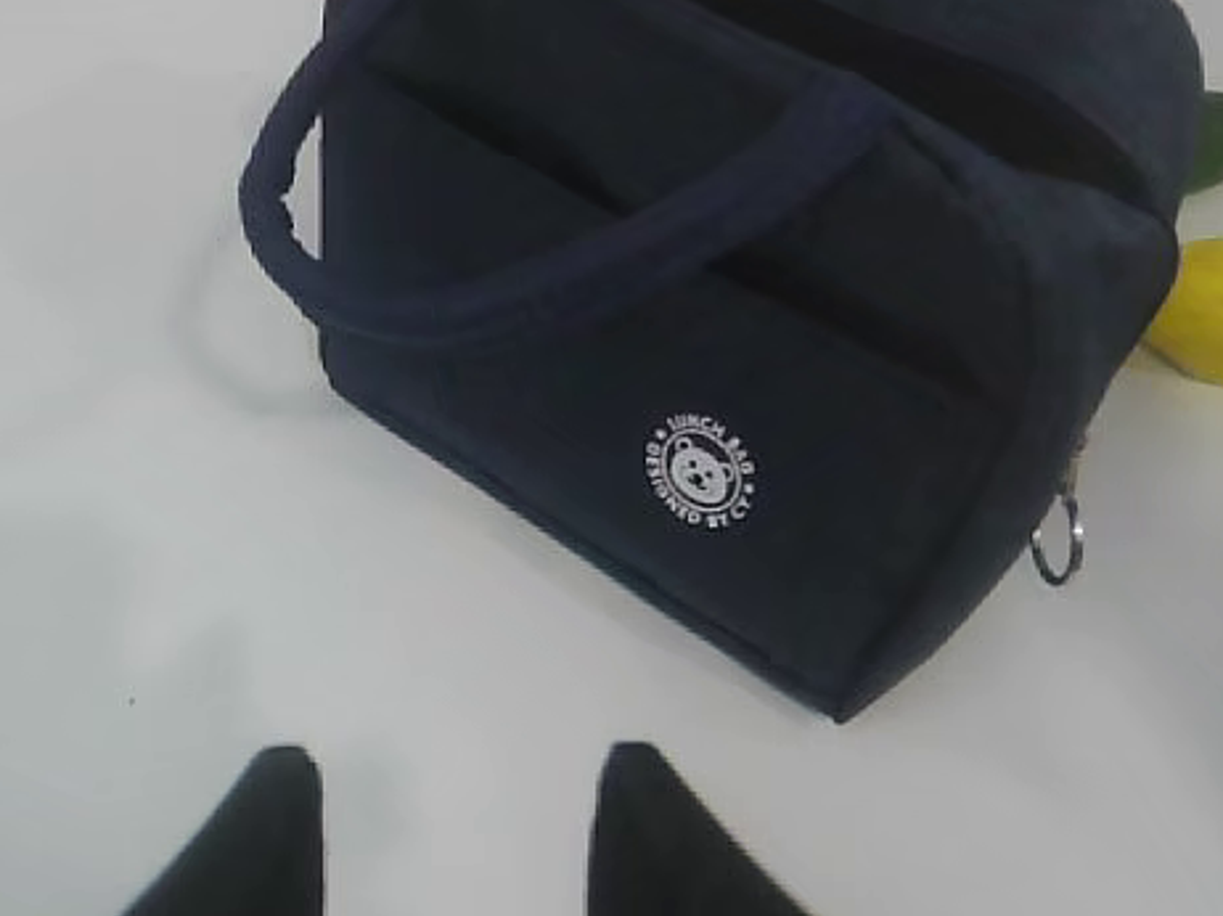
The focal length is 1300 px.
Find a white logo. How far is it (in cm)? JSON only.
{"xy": [700, 464], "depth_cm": 38.4}
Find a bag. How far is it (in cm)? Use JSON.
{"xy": [745, 231], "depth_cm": 30.5}
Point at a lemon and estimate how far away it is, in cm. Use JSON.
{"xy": [1216, 326], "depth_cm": 49.5}
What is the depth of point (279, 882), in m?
0.093
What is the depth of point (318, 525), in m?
0.460
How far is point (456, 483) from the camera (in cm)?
47.1
